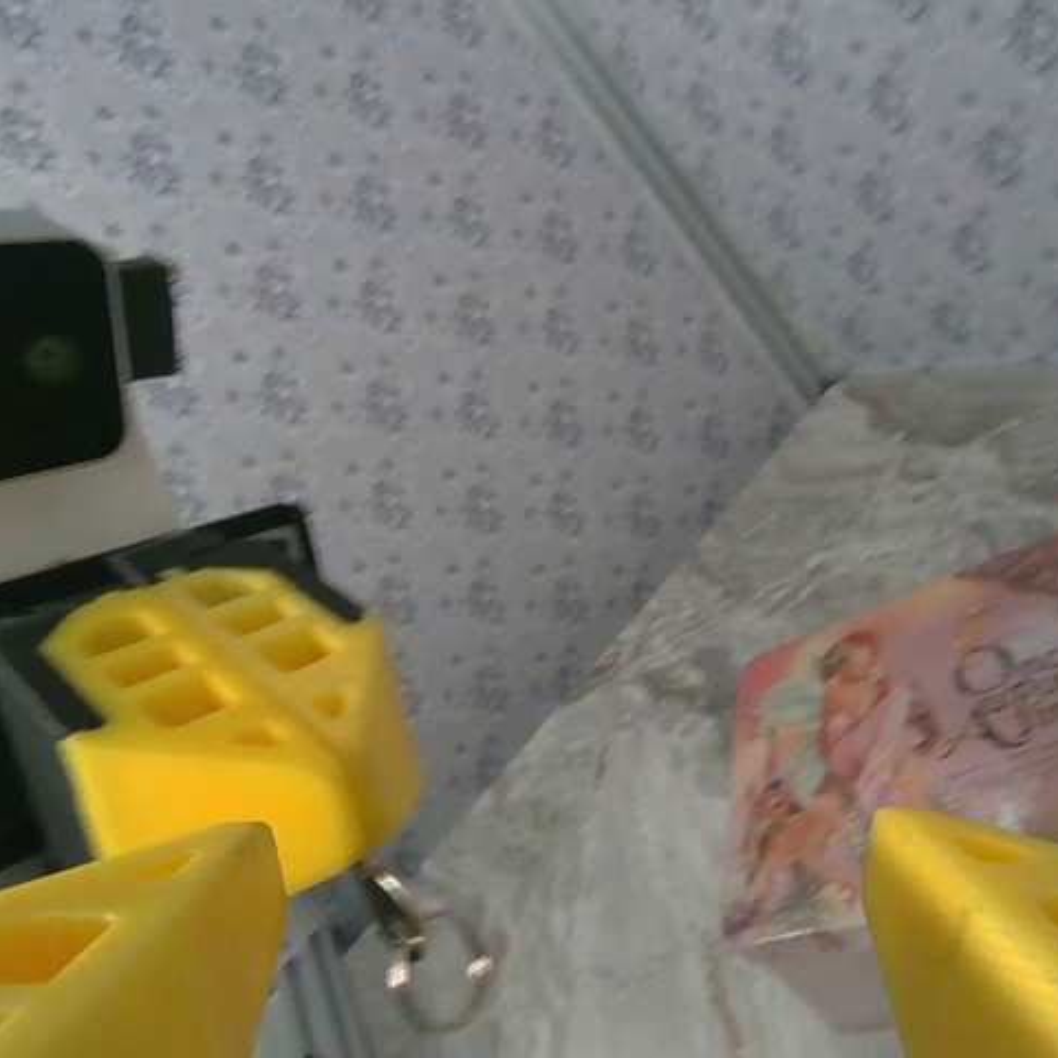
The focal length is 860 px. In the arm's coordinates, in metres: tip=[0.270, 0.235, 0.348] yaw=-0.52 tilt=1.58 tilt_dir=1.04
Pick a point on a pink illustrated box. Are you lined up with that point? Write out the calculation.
Pink illustrated box: pixel (1048, 706)
Going straight down, the gripper lands: below the image
Gap right in the image ~ 0.070 m
Gap up in the image ~ 0.221 m
Image right, in the arm's axes = (cos(yaw), sin(yaw)) = (cos(-0.52), sin(-0.52)) = (0.868, -0.497)
Image up, in the arm's axes = (-sin(yaw), cos(yaw)) = (0.497, 0.868)
Move = gap right * image right + gap up * image up = 0.070 * (0.868, -0.497) + 0.221 * (0.497, 0.868) = (0.171, 0.157) m
Target = tip + move = (0.270, 0.235) + (0.171, 0.157) = (0.441, 0.392) m
Length of the move = sqrt(0.171**2 + 0.157**2) = 0.232 m
Lined up (within 0.02 m)? 0.232 >= 0.02, so no
